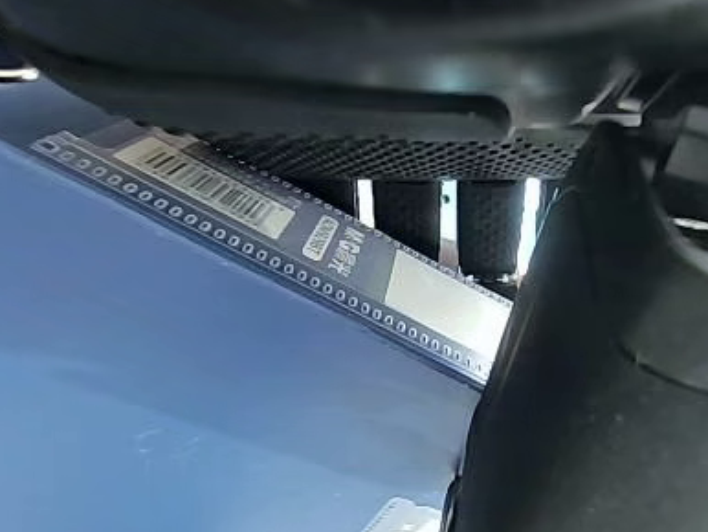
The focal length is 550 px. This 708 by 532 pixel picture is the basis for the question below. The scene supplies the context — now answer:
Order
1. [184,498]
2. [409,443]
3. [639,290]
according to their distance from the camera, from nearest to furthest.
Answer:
1. [639,290]
2. [409,443]
3. [184,498]

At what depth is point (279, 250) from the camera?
3.70 inches

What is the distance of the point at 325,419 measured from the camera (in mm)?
109

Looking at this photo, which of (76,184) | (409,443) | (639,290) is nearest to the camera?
(639,290)

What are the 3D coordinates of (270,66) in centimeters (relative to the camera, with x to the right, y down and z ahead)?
(-0.8, -1.9, 5.7)

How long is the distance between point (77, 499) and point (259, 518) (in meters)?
0.040

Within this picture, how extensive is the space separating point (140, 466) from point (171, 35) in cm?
10.0

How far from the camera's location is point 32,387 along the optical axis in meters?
0.112

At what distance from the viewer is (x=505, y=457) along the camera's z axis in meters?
0.067

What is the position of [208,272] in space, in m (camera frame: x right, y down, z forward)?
(-0.021, 0.001, 0.089)

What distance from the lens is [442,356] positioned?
0.311 feet

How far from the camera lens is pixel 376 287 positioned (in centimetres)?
9.9

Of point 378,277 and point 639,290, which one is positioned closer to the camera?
point 639,290

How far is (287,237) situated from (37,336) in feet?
0.141

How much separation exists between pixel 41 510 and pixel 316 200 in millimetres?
98

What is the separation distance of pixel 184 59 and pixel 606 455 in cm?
5.9

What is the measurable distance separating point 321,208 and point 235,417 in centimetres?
4.3

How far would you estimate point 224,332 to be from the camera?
9.6cm

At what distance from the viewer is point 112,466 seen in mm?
129

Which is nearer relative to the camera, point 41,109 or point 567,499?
point 567,499

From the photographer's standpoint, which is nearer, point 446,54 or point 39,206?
point 446,54

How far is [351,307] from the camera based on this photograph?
9.3cm

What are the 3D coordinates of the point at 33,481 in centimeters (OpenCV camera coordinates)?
(-6.7, 4.6, 13.3)
